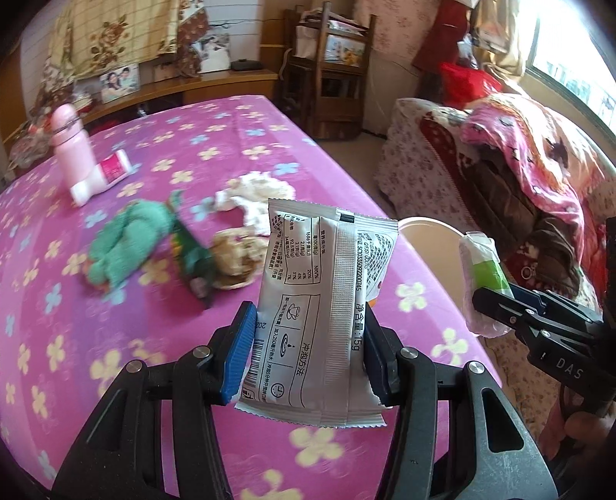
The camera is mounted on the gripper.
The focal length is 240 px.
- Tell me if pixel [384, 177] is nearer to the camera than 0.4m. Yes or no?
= No
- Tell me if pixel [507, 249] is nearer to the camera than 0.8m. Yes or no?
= Yes
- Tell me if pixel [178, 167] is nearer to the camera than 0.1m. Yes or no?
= No
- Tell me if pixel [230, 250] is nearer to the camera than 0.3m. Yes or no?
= Yes
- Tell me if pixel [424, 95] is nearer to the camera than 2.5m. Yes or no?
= Yes
